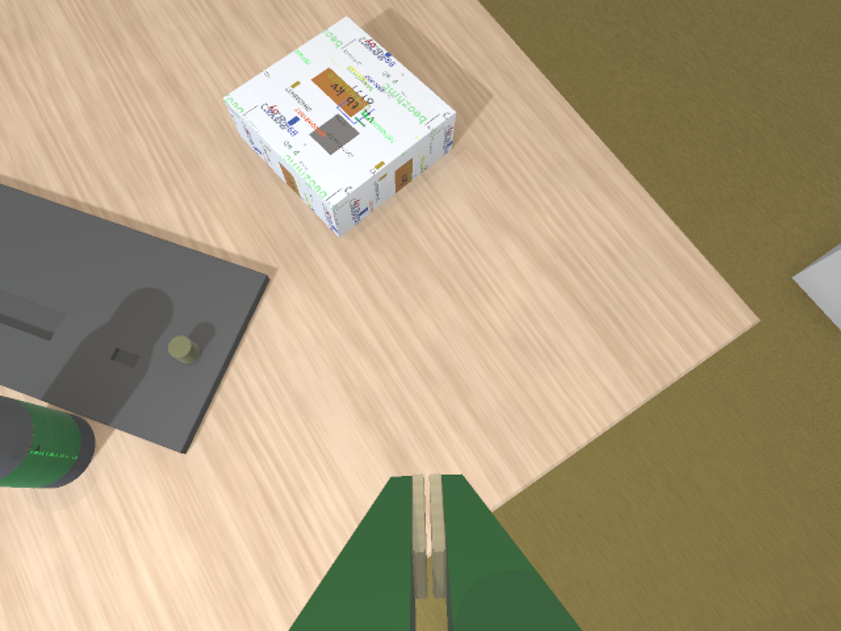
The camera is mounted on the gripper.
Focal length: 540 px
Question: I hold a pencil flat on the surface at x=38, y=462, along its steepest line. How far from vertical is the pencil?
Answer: 0 deg.

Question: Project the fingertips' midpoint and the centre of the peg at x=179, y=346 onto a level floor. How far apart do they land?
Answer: 6 in.

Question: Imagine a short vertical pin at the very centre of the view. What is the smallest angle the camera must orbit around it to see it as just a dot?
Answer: 19 deg.

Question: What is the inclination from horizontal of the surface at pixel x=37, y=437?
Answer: 90 deg.

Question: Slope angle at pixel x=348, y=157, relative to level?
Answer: 0 deg.

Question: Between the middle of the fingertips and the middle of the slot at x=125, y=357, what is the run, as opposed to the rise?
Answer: 8 in.

